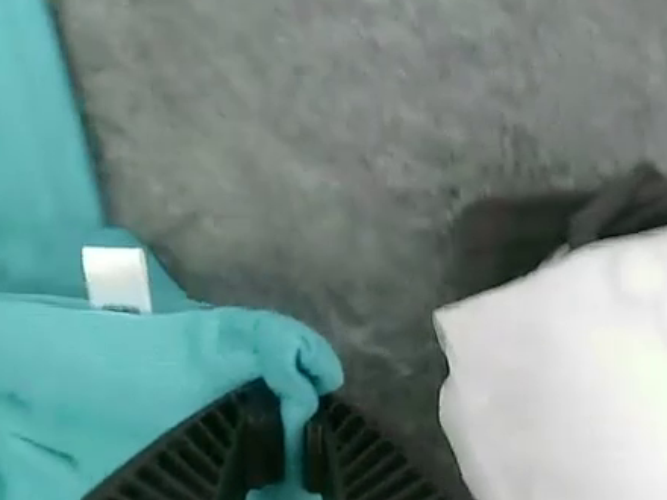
Prompt: Find the distance between the dark garment at [596, 214] and the camera. Report lengths in cm.
Response: 22.1

Prompt: What's the z-distance of the spot at pixel [582, 493] from the camera (cm)?
Response: 18.5

Prompt: Can you see whether the spot at pixel [540, 200] or the spot at pixel [508, 434] is farther from the camera?
Response: spot at pixel [540, 200]

Prompt: What distance is the spot at pixel [46, 190] from the camera at (cm)?
Response: 19.4

Prompt: Let me know the depth of the spot at pixel [296, 161]. Report lengths in cm.
Response: 23.0

Prompt: quick q: the spot at pixel [575, 268] under 10 cm from the cam?
Response: Nope

Prompt: From this vantage point, how far off is the spot at pixel [11, 143] (cm)?
Response: 19.6

